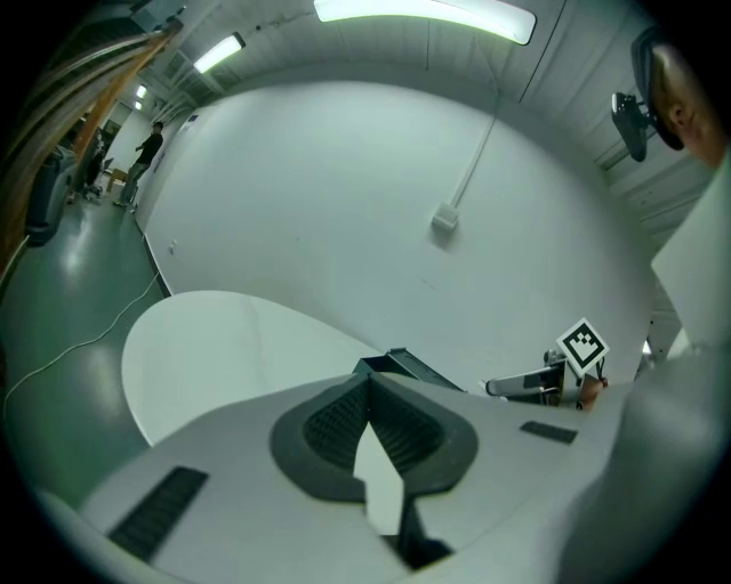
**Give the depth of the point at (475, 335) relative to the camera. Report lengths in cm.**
58.9 cm.

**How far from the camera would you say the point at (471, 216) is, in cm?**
61.2 cm.

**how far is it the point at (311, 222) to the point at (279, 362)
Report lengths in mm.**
627 mm.

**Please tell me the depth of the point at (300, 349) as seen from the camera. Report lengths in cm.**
36.6 cm.

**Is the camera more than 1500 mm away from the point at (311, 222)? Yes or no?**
No.

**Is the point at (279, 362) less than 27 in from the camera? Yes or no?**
Yes.

